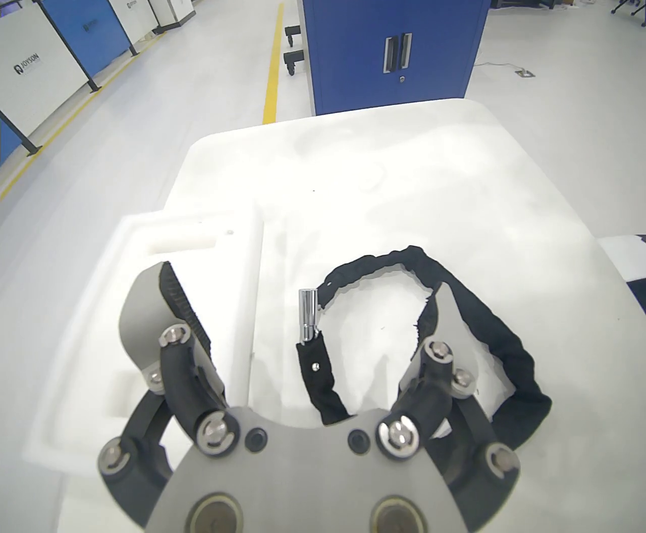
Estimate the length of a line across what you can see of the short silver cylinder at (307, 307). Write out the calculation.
Actual size ≈ 4.9 cm
Opposite edges: (307, 289), (309, 341)
Apparent size = √((309 − 307)² + (341 − 289)²) = 52 px
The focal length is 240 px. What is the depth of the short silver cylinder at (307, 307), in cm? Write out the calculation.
Distance = focal length × actual size / apparent size = 240 × 4.9 / 52 = 22.6 cm
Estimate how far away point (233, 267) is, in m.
0.266
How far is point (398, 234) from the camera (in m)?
0.307
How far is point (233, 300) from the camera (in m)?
0.242
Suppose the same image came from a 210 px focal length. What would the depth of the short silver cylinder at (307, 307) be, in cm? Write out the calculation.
Distance = focal length × actual size / apparent size = 210 × 4.9 / 52 = 19.8 cm
